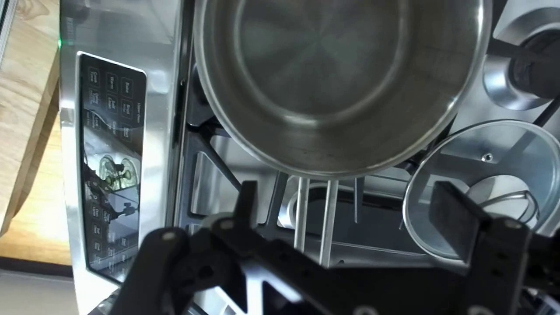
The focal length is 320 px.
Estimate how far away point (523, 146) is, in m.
0.334
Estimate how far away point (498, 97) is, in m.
0.375
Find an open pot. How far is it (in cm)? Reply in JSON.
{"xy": [333, 88], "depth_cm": 29.1}
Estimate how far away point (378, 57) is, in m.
0.276
